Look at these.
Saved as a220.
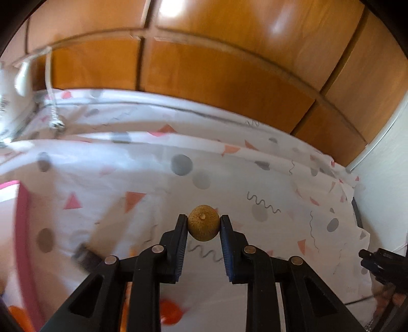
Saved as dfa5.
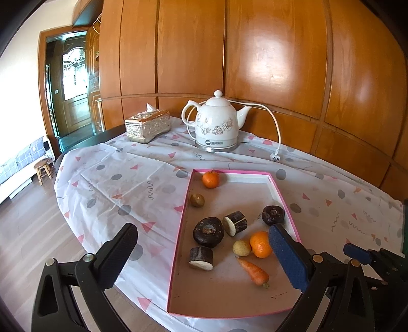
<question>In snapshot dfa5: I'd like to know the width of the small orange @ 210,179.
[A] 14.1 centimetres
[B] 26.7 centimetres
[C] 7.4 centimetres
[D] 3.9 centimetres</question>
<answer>[D]</answer>
